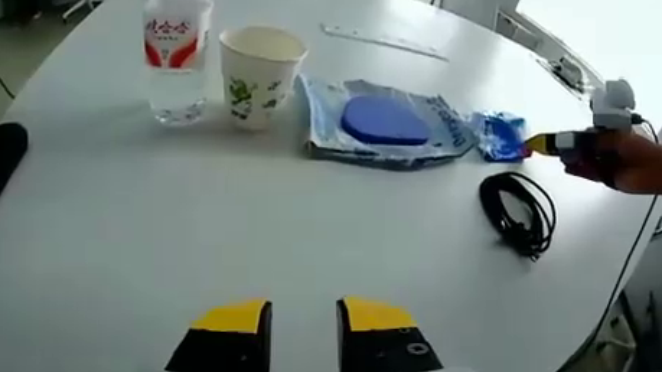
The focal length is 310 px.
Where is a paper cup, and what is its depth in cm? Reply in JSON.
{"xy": [261, 58], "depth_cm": 21.4}
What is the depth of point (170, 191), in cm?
21.2
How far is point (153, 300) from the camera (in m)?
0.155
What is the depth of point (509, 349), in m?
0.171
